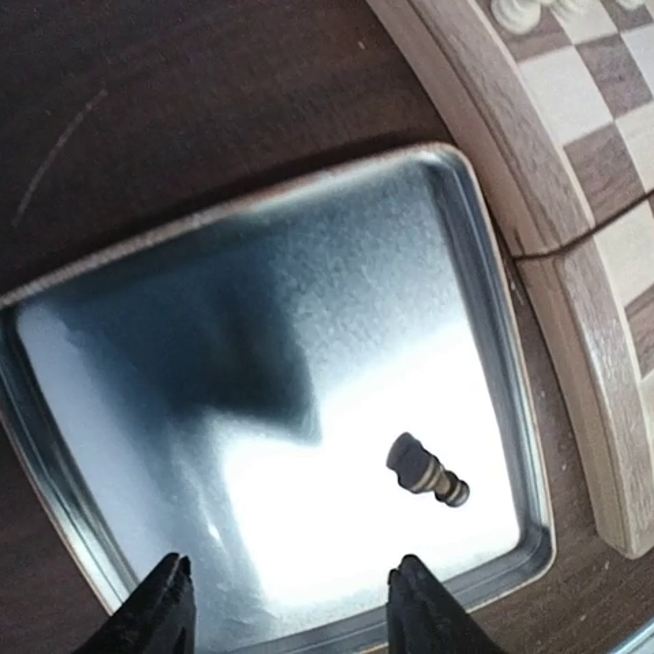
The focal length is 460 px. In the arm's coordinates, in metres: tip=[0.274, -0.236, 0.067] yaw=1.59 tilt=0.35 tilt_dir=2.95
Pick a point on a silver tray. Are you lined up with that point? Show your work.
Silver tray: pixel (248, 409)
Where the gripper would land: (277, 483)
Gap right in the picture ≈ -0.009 m
Gap up in the picture ≈ 0.026 m
Picture right, in the arm's axes = (cos(yaw), sin(yaw)) = (cos(1.59), sin(1.59)) = (-0.019, 1.000)
Picture up, in the arm's axes = (-sin(yaw), cos(yaw)) = (-1.000, -0.019)
Move = gap right × picture right + gap up × picture up = -0.009 × (-0.019, 1.000) + 0.026 × (-1.000, -0.019) = (-0.026, -0.009) m
Goal = tip + move = (0.274, -0.236) + (-0.026, -0.009) = (0.248, -0.245) m
Length of the move = √((-0.026)² + (-0.009)²) = 0.028 m
Lined up (within 0.02 m)? 0.028 ≥ 0.02, so no
